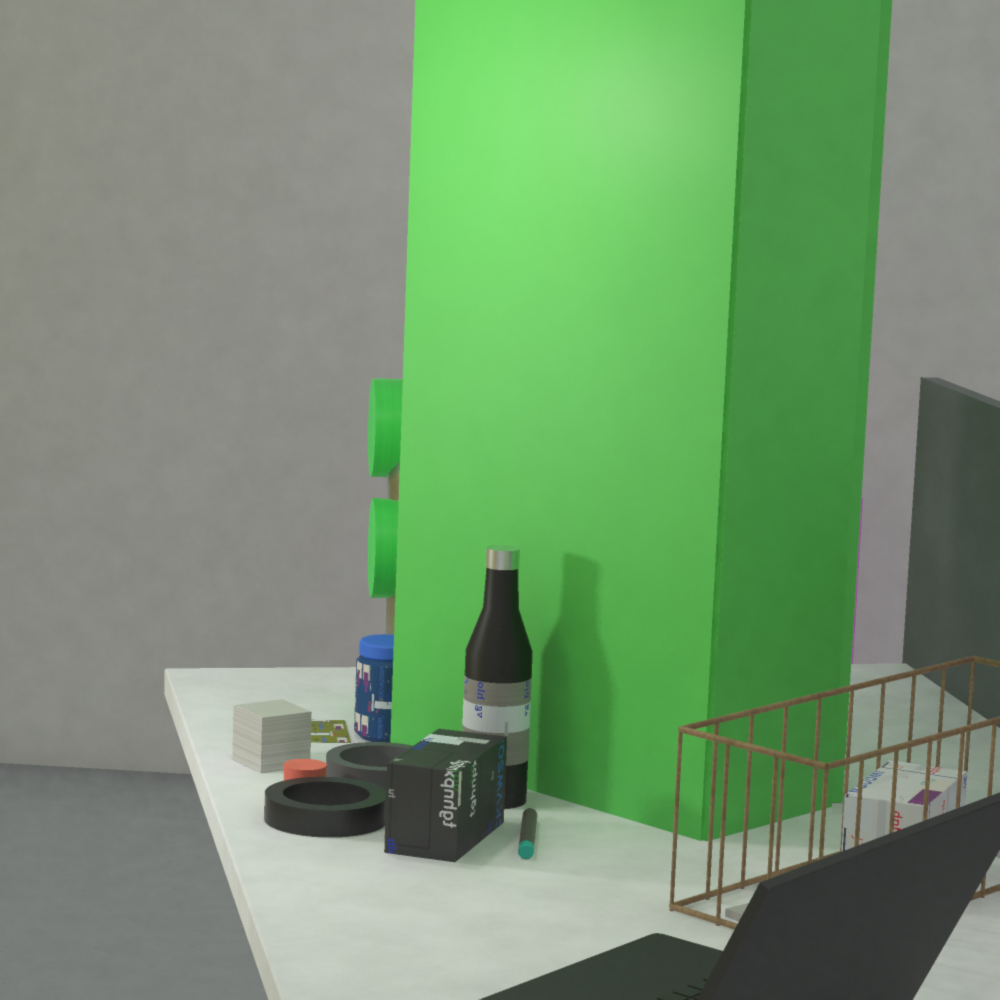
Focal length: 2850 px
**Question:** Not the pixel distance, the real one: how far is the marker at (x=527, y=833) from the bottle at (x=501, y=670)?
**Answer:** 0.16 m

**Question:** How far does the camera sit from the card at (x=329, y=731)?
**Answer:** 2.77 m

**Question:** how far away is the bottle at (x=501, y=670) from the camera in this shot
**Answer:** 2.51 m

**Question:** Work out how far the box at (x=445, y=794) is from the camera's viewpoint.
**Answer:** 2.36 m

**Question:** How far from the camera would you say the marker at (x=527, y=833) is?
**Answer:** 2.41 m

